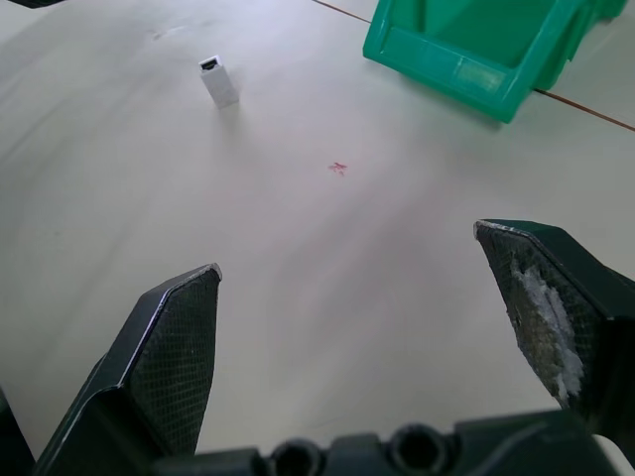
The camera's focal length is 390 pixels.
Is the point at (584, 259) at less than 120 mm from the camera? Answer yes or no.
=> yes
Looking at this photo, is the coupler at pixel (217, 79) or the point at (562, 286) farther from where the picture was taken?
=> the coupler at pixel (217, 79)
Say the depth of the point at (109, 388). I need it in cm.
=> about 5.9 cm
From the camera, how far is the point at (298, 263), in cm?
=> about 22.2 cm
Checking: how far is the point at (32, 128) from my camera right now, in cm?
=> about 33.1 cm
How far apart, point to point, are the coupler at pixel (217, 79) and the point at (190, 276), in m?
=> about 0.252 m
